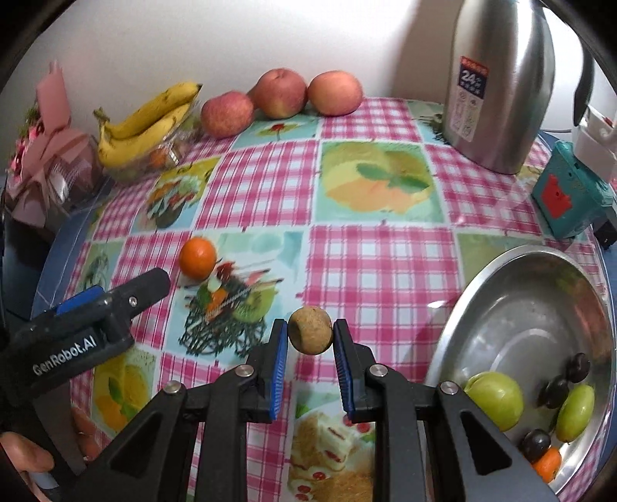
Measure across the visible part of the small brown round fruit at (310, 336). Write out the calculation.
Real span ≈ 2.5 cm
Endpoints: (310, 306), (310, 354)
Span in pixels = 354 - 306 = 48 px
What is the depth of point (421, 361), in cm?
13.9
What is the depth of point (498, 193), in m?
0.183
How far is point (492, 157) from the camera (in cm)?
18.6
